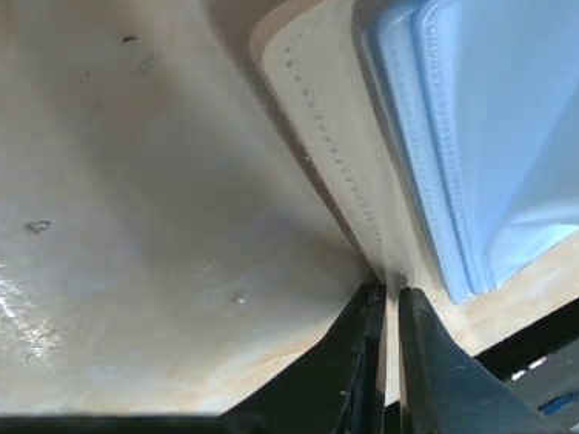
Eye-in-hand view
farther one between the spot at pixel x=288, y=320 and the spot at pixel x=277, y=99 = the spot at pixel x=288, y=320
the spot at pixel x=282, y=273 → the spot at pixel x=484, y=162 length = 43 millimeters
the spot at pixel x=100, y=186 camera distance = 95 millimeters
